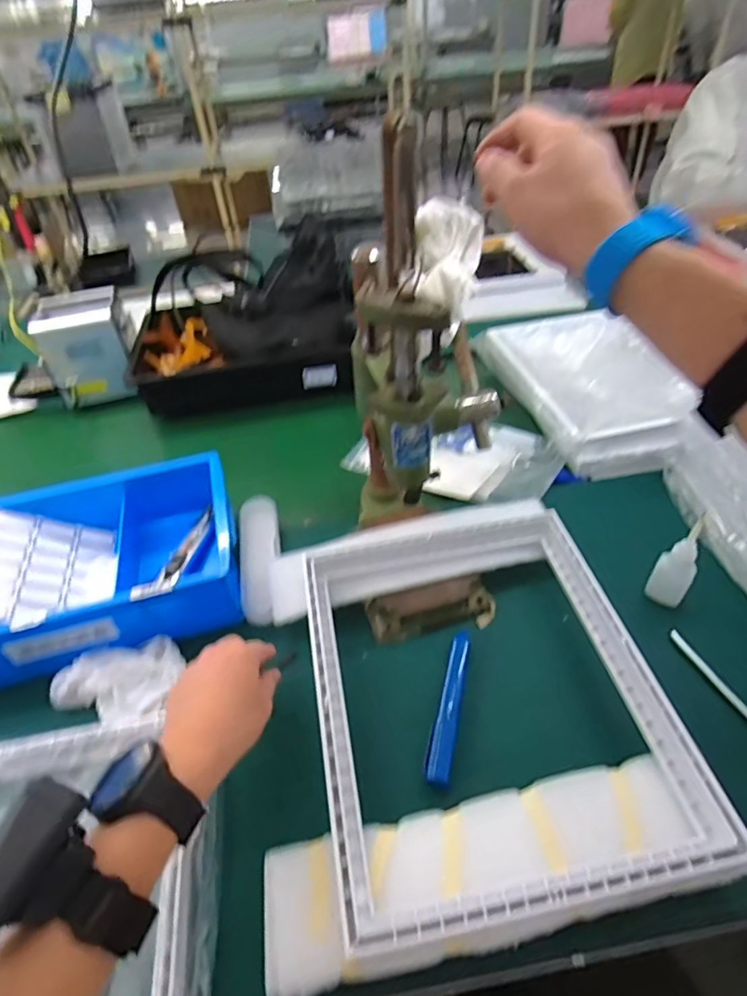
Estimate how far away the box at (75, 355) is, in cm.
88.5
